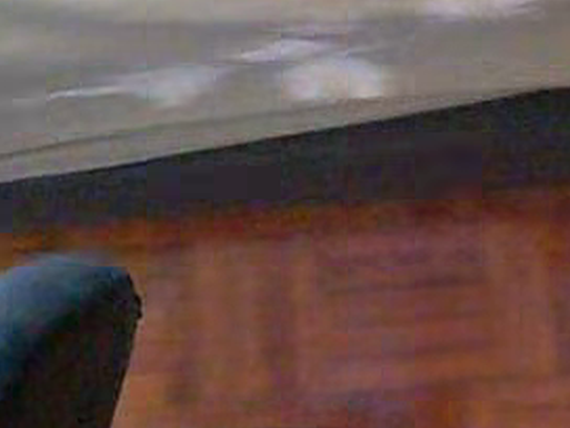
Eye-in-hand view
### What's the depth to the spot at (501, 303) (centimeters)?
64.8 cm

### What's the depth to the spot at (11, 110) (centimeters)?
38.4 cm

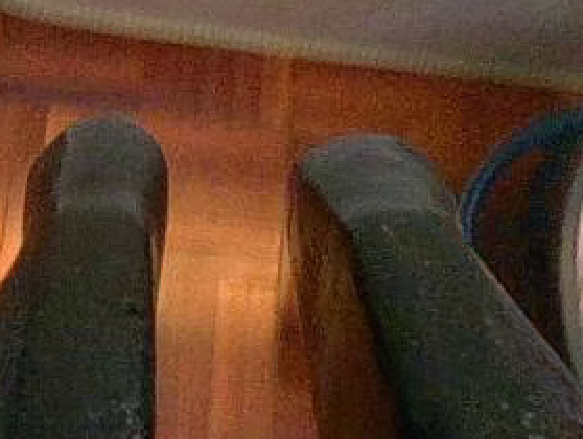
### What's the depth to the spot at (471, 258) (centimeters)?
7.5 cm

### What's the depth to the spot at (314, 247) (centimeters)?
8.8 cm

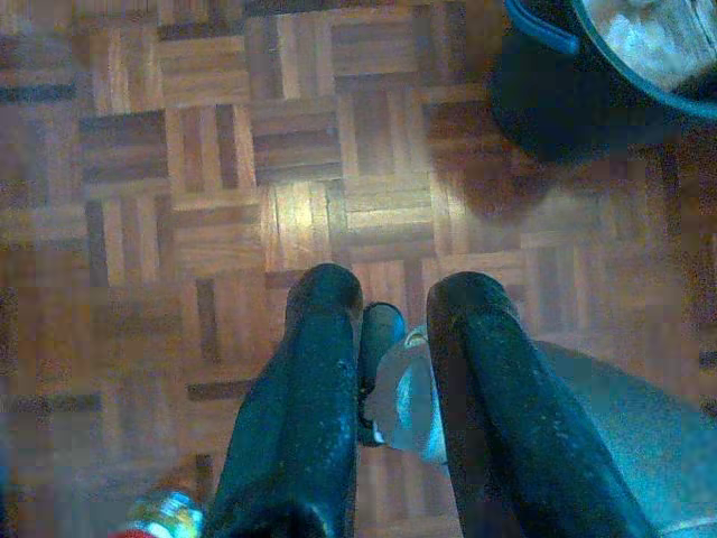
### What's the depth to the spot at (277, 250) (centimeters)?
63.2 cm

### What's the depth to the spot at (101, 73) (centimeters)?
63.3 cm

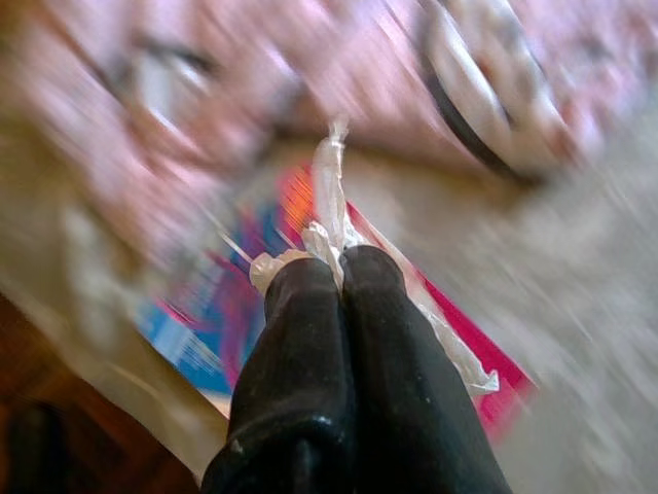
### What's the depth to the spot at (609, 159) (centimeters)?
28.5 cm

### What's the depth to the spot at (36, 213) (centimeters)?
26.1 cm

